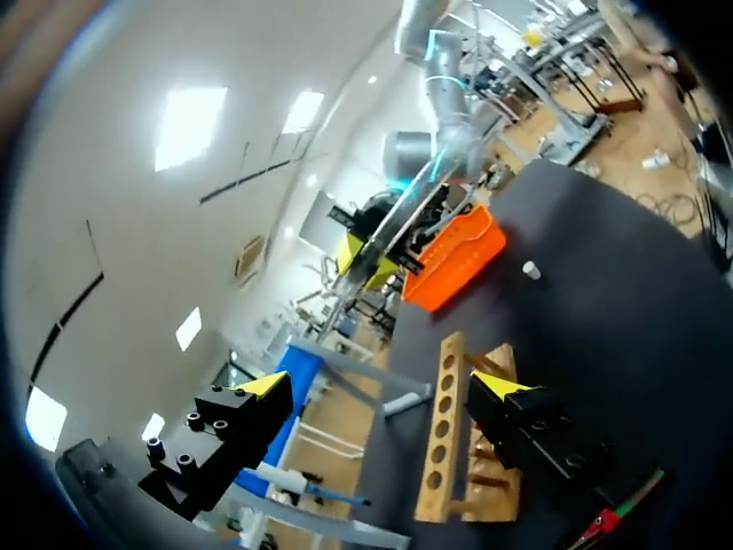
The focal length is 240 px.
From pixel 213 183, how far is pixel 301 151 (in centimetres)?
190.5

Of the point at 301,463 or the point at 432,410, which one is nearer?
the point at 432,410

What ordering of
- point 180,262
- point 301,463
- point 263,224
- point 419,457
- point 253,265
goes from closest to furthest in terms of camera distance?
point 419,457 → point 180,262 → point 301,463 → point 263,224 → point 253,265

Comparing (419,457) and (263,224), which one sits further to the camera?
(263,224)

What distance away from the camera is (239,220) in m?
2.94

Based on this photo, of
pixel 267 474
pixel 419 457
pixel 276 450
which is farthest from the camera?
pixel 419 457

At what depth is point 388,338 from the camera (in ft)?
10.26

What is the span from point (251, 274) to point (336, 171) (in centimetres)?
296.1

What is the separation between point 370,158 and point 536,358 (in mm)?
5352

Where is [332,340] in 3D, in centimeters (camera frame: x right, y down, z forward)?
(-91.3, 106.6, 470.2)

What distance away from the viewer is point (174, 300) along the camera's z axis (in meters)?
2.23

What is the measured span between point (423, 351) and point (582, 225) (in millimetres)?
428

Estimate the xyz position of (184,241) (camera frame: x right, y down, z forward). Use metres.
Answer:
(-2.055, -0.488, 1.945)

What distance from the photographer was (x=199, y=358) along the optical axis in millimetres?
3826

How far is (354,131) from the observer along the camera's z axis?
440.8 cm

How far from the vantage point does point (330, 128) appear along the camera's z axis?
3458 millimetres

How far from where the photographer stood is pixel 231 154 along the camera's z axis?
186.5 cm

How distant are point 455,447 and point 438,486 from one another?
0.05m

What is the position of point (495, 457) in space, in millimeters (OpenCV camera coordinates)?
(116, 170, 178)

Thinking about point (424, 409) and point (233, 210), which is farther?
point (233, 210)

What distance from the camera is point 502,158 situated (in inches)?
112.34

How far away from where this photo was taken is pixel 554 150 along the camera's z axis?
4.893 feet

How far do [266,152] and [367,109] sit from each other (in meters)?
2.84
